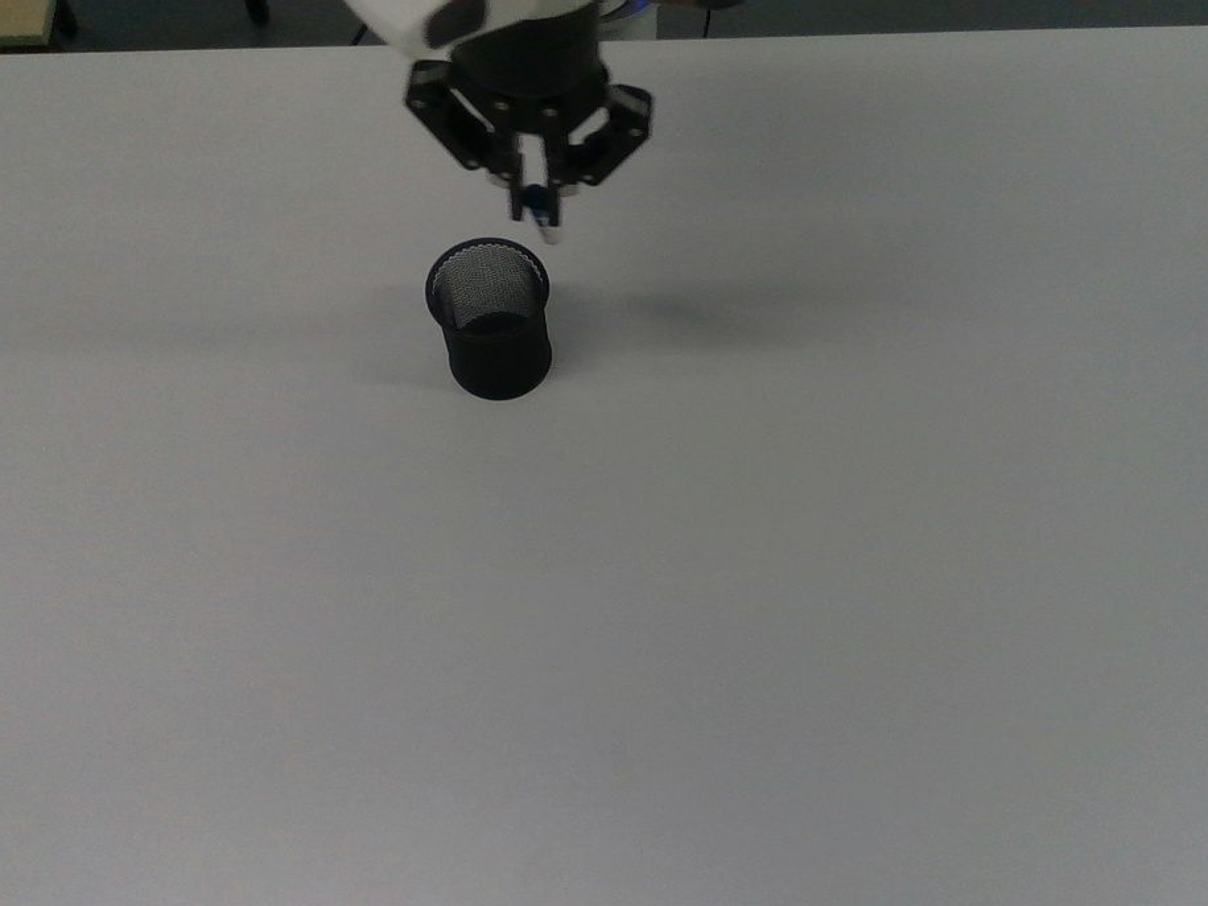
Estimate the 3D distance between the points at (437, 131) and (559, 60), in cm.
10.9
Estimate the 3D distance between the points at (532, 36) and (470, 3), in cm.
4.9
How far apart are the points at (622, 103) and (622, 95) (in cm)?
0.4
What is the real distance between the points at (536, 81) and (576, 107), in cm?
4.9
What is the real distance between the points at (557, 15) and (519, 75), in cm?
3.6
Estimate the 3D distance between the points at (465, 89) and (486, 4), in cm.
11.0
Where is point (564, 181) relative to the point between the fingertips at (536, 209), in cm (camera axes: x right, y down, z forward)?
2.1, -0.6, -4.3
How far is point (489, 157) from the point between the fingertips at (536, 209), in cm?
5.5
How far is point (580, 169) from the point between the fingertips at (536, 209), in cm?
5.5
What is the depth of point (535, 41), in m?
0.55
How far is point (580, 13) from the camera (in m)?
0.55
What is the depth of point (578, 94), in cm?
60.7
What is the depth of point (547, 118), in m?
0.61
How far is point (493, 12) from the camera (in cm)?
51.2
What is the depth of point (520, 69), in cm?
56.2
